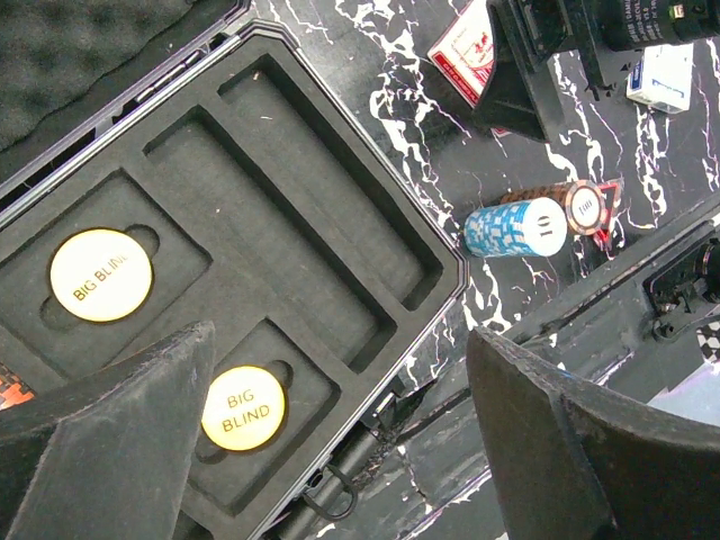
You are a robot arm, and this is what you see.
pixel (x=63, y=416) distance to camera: 7 cm.
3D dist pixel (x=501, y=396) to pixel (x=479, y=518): 33 cm.
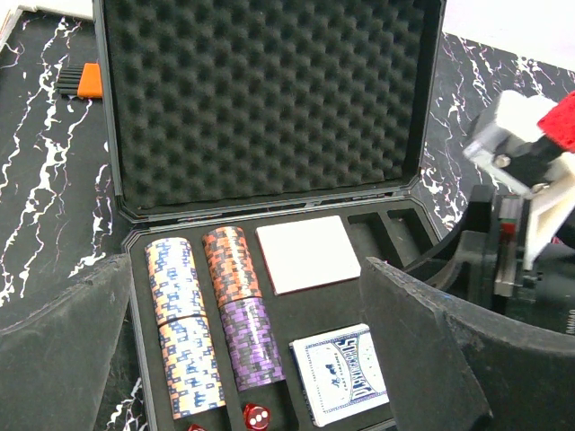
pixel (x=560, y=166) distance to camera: 17 cm.
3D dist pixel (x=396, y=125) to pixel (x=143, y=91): 28 cm.
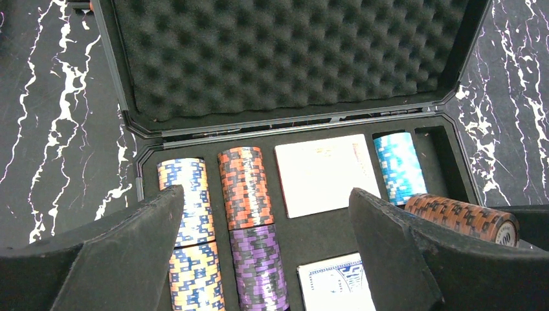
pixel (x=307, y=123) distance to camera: 27 cm.
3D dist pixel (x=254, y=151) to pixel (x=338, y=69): 12 cm.
